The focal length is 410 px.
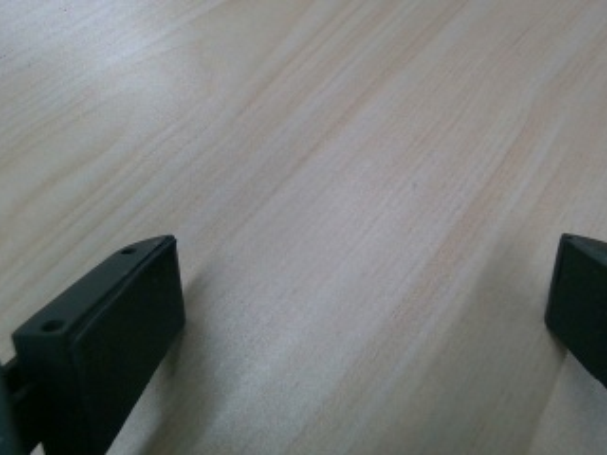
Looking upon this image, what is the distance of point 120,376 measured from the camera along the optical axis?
0.068 m

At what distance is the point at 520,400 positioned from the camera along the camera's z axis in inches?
3.47

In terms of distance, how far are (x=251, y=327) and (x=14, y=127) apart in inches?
3.95

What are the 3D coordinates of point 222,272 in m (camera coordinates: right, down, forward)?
(-0.020, 0.011, 0.106)

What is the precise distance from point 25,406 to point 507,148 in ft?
0.416

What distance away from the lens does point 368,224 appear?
0.364 feet

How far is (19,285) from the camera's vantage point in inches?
4.21

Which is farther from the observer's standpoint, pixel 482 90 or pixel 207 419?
pixel 482 90

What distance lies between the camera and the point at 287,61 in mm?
142

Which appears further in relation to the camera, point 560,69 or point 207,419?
point 560,69

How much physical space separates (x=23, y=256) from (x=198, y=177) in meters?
0.049

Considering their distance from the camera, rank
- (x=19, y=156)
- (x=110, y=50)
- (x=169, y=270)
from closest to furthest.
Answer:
(x=169, y=270), (x=19, y=156), (x=110, y=50)

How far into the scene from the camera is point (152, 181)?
0.396 ft

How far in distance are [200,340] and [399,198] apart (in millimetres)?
64

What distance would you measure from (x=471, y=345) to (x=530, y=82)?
93 mm

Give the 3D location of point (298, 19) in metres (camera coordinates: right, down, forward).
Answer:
(-0.002, -0.077, 0.152)

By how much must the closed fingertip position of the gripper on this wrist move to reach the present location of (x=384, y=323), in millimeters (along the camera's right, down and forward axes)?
(4, 15, -15)

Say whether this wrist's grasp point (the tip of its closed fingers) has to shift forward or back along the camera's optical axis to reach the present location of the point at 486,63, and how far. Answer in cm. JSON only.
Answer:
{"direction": "forward", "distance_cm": 2.5}

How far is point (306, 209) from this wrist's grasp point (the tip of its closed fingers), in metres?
0.019

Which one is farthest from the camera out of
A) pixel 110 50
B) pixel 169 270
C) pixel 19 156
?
pixel 110 50

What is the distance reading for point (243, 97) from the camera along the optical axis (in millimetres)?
135

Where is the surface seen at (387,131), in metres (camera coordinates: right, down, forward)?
(0.026, -0.029, 0.126)

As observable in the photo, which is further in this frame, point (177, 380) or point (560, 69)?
point (560, 69)

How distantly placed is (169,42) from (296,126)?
6.1 centimetres

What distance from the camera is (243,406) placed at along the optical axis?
3.58 inches

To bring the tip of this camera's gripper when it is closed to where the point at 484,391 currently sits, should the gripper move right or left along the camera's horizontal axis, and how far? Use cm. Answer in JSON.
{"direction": "right", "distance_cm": 2.5}

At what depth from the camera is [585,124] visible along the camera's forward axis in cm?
12.4
